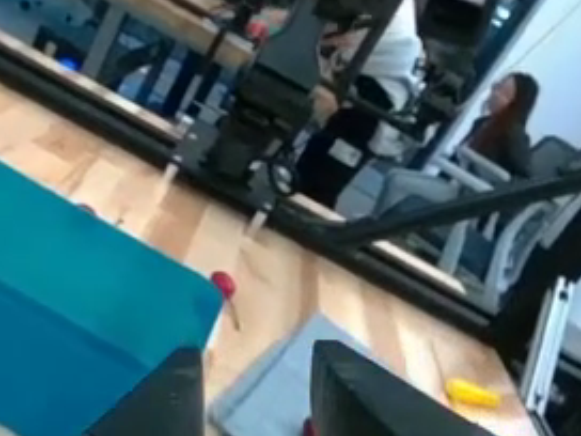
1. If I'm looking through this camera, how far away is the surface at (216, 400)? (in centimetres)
About 42.4 cm.
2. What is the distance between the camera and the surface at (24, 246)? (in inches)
About 15.9 in.
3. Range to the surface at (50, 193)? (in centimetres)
About 39.5 cm.
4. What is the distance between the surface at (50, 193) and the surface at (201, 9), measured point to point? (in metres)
About 1.763 m.
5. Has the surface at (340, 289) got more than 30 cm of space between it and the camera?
Yep.
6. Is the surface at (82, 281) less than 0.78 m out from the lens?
Yep.
